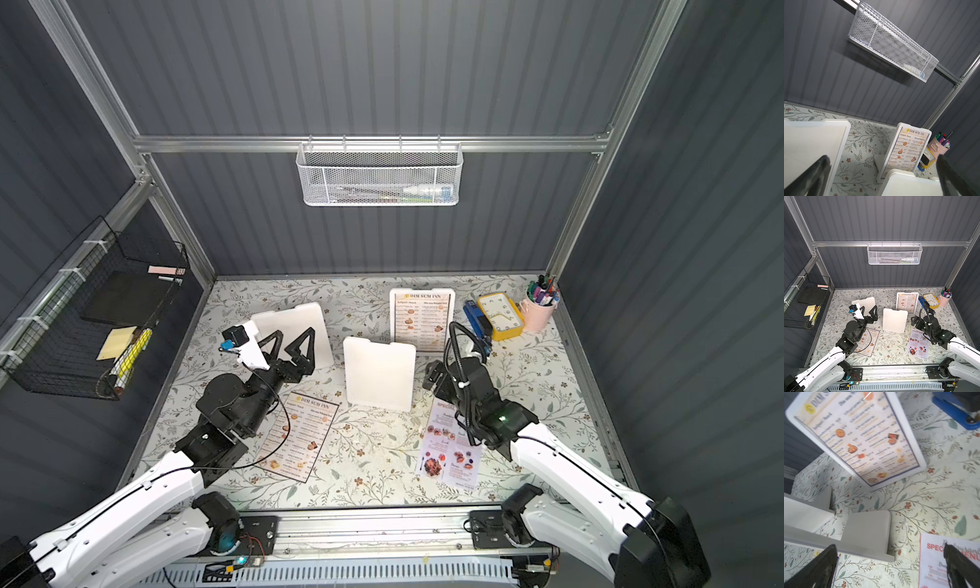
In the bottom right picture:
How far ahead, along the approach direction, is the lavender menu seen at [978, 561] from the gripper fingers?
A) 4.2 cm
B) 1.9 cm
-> A
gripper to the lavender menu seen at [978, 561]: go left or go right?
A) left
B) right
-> B
